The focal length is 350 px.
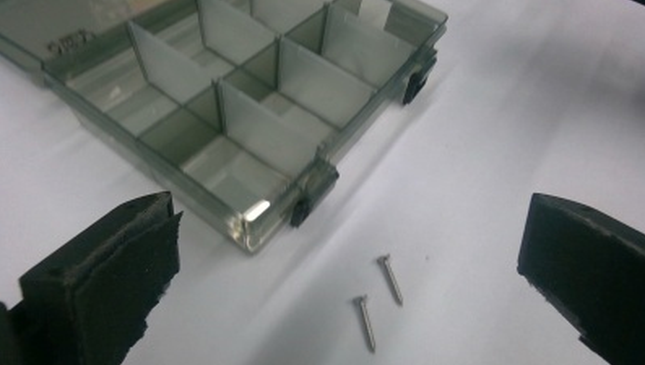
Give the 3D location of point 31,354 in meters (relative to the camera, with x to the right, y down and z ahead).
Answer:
(-0.044, 0.026, 0.052)

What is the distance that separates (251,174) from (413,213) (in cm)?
9.2

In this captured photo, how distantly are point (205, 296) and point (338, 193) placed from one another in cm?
8.5

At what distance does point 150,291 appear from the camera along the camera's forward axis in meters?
0.073

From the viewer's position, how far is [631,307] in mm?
63

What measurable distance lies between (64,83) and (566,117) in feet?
1.028

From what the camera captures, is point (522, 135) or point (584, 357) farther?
point (522, 135)

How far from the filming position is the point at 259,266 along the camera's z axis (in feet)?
0.550

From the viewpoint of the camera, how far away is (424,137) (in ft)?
0.751

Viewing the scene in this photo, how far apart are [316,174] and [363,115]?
4.3 centimetres

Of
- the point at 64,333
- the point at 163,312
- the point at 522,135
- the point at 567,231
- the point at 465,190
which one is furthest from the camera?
the point at 522,135

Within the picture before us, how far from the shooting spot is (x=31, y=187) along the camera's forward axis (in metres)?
0.171

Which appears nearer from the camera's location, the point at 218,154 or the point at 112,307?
the point at 112,307

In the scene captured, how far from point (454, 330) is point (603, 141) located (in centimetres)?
19.0

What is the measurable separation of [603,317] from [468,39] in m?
0.278

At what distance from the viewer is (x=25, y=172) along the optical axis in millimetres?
175

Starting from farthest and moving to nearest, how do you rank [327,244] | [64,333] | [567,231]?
[327,244] → [567,231] → [64,333]

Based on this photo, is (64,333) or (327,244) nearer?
(64,333)

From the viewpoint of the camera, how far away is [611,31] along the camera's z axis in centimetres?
33.3

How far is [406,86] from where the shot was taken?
23.5 cm

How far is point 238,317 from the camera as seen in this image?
154 mm

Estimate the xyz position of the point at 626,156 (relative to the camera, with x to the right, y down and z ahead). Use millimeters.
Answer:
(212, -18, 248)

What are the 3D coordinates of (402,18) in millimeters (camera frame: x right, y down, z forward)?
(56, -116, 248)
